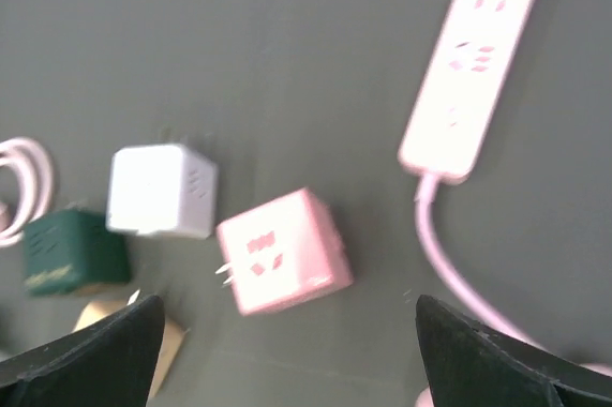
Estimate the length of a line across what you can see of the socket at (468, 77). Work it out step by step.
Physical size ≈ 4.6 cm
Edge pixels: (430, 63), (500, 89)
Size in pixels = √((500 − 430)² + (89 − 63)²) = 75 px
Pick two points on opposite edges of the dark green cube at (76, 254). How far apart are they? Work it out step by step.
Physical size ≈ 6.3 cm
Edge pixels: (75, 209), (78, 293)
Size in pixels = √((78 − 75)² + (293 − 209)²) = 84 px
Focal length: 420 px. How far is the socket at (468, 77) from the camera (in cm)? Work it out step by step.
Depth = focal length × physical size / size in pixels = 420 × 4.6 / 75 = 25.8 cm
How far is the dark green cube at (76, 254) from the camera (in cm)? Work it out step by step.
Depth = focal length × physical size / size in pixels = 420 × 6.3 / 84 = 31.5 cm
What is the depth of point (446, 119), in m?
0.259
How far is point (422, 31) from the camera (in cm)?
29.6
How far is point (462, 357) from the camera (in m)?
0.110
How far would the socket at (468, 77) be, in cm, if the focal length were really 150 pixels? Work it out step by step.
Depth = focal length × physical size / size in pixels = 150 × 4.6 / 75 = 9.2 cm
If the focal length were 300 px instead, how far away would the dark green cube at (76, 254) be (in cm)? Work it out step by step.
Depth = focal length × physical size / size in pixels = 300 × 6.3 / 84 = 22.5 cm
